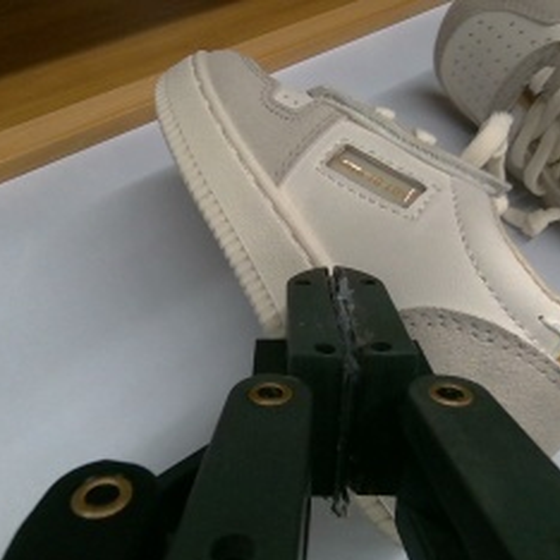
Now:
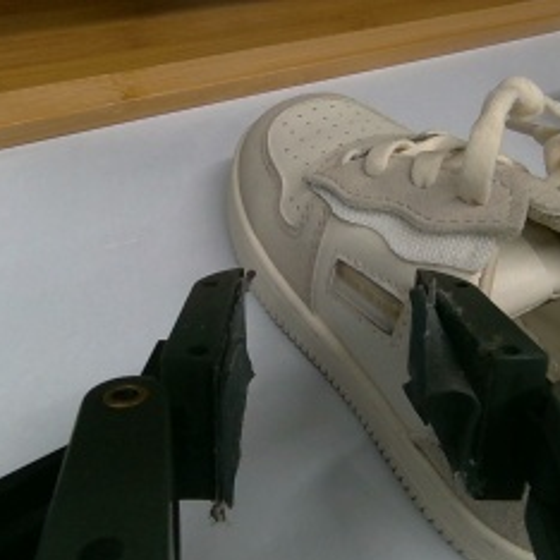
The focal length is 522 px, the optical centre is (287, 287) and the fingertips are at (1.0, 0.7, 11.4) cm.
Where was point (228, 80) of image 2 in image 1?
[68, 134]
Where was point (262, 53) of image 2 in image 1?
[100, 101]
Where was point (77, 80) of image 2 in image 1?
out of view
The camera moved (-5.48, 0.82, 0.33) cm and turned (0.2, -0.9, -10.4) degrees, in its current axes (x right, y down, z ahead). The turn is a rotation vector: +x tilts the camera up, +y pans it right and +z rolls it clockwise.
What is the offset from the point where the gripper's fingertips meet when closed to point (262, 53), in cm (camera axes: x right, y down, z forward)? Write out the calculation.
In image 1: (100, 101)
Lens distortion: small
With the camera's turn undone = (100, 101) rotated by (-0.2, 0.9, 10.4) degrees = (146, 74)
Disparity in x = 146 - 262 = -116 px
Pixels from centre = 146 - 287 = -141 px
Depth = (focal length * move right - pixels from centre * move ahead) / disparity = (522 * (-5.48) - (-141) * 0.33) / (-116) = (-2860.56 - (-46.53)) / (-116) = -2814.03 / (-116) = 24.3 cm
Right of the camera = (x - centre x) * depth / focal length = (262 - 287) * 24.3 / 522 = -1.2 cm
Down from the camera = (y - centre y) * depth / focal length = (53 - 287) * 24.3 / 522 = -10.9 cm
Offset = (right, down, depth) - fingertips = (-1.2, -10.9, 24.3) - (1.0, 0.7, 11.4) = (-2.2, -11.6, 12.9) cm
If I closed now, would that point be between the fingertips? no
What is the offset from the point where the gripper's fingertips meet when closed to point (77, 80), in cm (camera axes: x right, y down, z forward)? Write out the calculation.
In image 1: out of view, so can't triangulate
Depth by eye ~ 20.9 cm
Right of the camera = (x - centre x) * depth / focal length = (77 - 287) * 20.9 / 522 = -8.4 cm
Down from the camera = (y - centre y) * depth / focal length = (80 - 287) * 20.9 / 522 = -8.3 cm
Offset = (right, down, depth) - fingertips = (-8.4, -8.3, 20.9) - (1.0, 0.7, 11.4) = (-9.4, -9.0, 9.5) cm
If I closed now, would that point be between the fingertips? no
